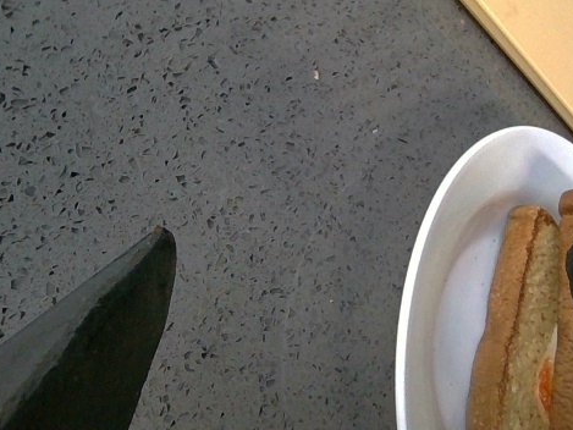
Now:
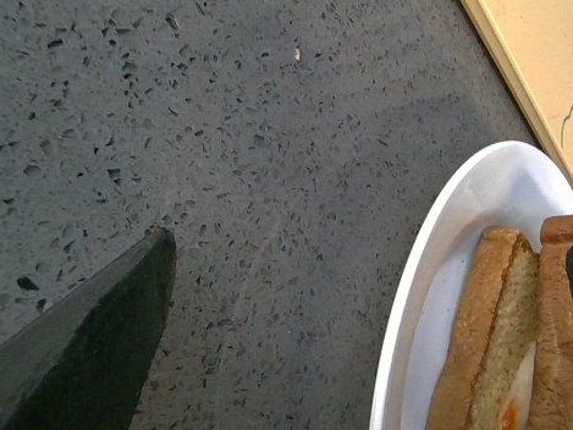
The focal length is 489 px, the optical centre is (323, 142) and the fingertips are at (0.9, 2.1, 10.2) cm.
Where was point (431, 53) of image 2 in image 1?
[443, 58]
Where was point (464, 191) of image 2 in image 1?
[472, 173]
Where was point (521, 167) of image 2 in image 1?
[534, 149]
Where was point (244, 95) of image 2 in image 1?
[275, 112]
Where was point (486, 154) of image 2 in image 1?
[492, 139]
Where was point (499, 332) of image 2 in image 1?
[529, 299]
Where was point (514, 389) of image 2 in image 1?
[549, 349]
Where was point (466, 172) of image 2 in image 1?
[470, 156]
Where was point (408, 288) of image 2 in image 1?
[419, 260]
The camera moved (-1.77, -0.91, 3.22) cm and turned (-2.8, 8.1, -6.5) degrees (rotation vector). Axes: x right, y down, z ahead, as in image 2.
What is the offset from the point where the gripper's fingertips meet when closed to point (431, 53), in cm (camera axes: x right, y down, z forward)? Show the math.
Match in image 1: (443, 58)
Lens distortion: small
Without the rotation = (443, 58) rotated by (2.8, -8.1, 6.5) degrees = (382, 46)
Parallax in x = 382 − 431 = -49 px
Pixels from centre = 382 − 323 = 59 px
Depth = (focal length × move right − pixels from centre × move ahead) ÷ parallax = (489 × (-1.77) − 59 × 3.22) ÷ (-49) = (-865.53 − 189.98) ÷ (-49) = -1055.51 ÷ (-49) = 21.5 cm
Right of the camera = (x − centre x) × depth ÷ focal length = (431 − 323) × 21.5 ÷ 489 = 4.7 cm
Down from the camera = (y − centre y) × depth ÷ focal length = (53 − 142) × 21.5 ÷ 489 = -3.9 cm
From the fingertips = (right, down, depth) − fingertips = (4.7, -3.9, 21.5) − (0.9, 2.1, 10.2) = (3.8, -6.0, 11.3) cm
If I closed now, would that point be between the fingertips? no
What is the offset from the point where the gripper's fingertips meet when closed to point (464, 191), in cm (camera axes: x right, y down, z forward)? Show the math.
Match in image 1: (472, 173)
Lens distortion: small
Without the rotation = (472, 173) rotated by (2.8, -8.1, 6.5) degrees = (396, 161)
Parallax in x = 396 − 464 = -68 px
Pixels from centre = 396 − 323 = 73 px
Depth = (focal length × move right − pixels from centre × move ahead) ÷ parallax = (489 × (-1.77) − 73 × 3.22) ÷ (-68) = (-865.53 − 235.06) ÷ (-68) = -1100.59 ÷ (-68) = 16.2 cm
Right of the camera = (x − centre x) × depth ÷ focal length = (464 − 323) × 16.2 ÷ 489 = 4.7 cm
Down from the camera = (y − centre y) × depth ÷ focal length = (191 − 142) × 16.2 ÷ 489 = 1.6 cm
From the fingertips = (right, down, depth) − fingertips = (4.7, 1.6, 16.2) − (0.9, 2.1, 10.2) = (3.8, -0.5, 6.0) cm
If I closed now, would that point be between the fingertips? no
